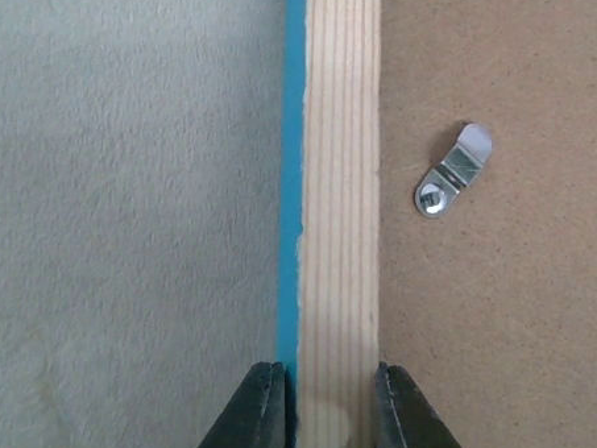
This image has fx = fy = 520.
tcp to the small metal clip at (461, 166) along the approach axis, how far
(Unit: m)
0.032 m or so.
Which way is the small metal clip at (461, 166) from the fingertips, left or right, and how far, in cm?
2.8 cm to the right.
